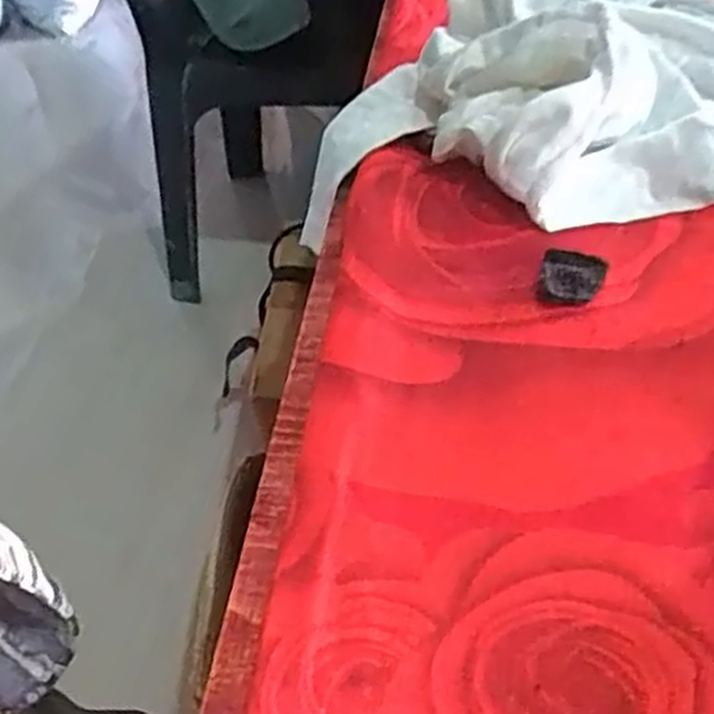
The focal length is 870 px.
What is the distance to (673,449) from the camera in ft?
0.88

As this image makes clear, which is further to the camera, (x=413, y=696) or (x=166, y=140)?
(x=166, y=140)

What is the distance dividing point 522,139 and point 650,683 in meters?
0.23

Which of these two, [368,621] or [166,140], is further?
[166,140]

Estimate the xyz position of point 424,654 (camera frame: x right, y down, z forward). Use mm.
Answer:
(18, 79, 227)

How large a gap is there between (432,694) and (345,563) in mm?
49

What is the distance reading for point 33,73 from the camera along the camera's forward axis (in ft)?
6.82

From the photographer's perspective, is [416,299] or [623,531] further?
[416,299]

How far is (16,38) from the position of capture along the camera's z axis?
204.2 cm

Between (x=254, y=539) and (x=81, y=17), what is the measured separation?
1932mm

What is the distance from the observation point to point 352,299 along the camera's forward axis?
1.122 ft

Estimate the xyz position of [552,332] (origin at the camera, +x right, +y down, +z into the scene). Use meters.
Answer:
(0.071, -0.009, 0.314)

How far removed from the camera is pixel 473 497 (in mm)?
264

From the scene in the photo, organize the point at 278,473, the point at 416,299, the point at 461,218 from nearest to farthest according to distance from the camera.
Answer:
the point at 278,473 < the point at 416,299 < the point at 461,218

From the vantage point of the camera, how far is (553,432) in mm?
278

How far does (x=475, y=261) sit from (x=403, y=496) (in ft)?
0.41

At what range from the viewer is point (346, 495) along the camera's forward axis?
274 millimetres

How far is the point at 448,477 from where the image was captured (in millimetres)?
271

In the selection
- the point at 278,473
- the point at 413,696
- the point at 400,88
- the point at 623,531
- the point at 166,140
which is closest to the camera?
the point at 413,696

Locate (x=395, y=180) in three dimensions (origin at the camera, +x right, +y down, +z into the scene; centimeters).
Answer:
(1.9, -8.2, 41.0)

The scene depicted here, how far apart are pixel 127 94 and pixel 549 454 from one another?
6.338 feet

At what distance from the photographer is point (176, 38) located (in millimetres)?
1010

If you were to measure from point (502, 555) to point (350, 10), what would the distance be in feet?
2.50
